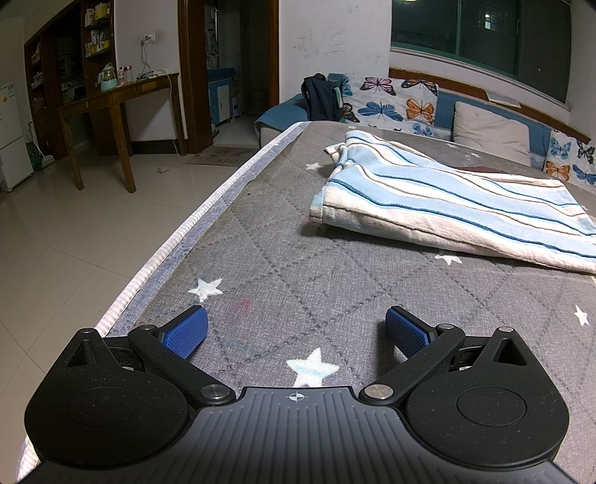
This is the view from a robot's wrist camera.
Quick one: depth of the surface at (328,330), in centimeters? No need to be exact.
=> 15
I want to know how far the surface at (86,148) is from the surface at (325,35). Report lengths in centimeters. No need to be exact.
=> 312
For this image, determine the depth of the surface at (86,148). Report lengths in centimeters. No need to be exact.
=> 265
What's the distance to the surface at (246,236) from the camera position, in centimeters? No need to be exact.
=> 22
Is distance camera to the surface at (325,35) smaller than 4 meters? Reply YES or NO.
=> YES
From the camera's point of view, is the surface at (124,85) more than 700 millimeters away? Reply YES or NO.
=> YES
